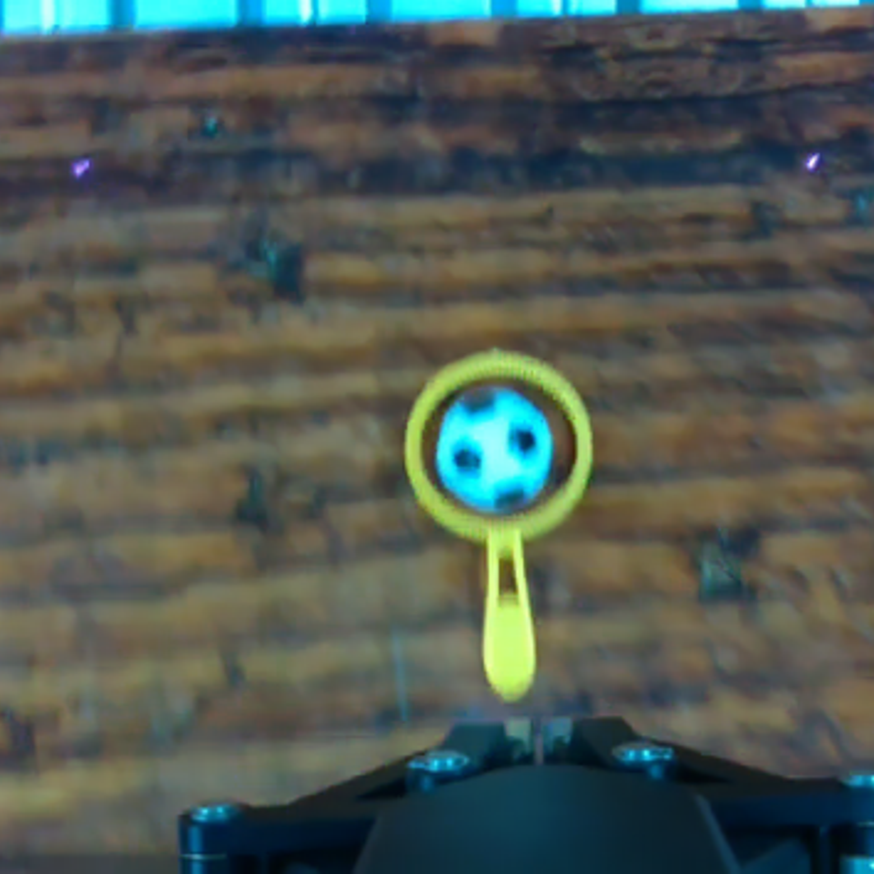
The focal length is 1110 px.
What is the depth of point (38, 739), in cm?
36.2
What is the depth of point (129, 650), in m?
0.362
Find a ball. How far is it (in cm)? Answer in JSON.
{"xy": [497, 438], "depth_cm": 33.0}
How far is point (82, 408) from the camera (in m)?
0.356
